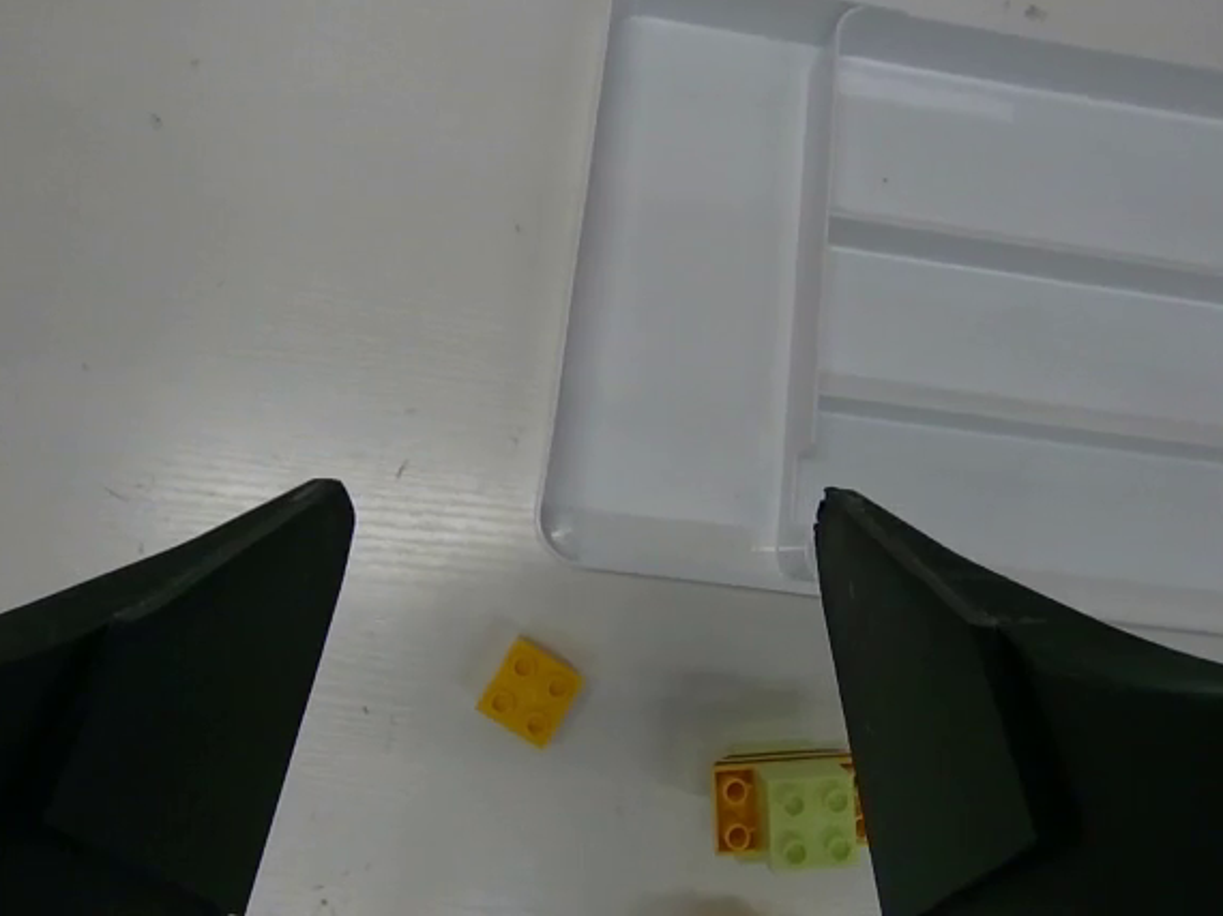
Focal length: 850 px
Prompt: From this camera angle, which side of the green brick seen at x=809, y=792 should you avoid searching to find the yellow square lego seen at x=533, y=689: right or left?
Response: Right

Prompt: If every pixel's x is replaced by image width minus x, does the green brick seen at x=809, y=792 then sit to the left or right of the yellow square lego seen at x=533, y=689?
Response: Left

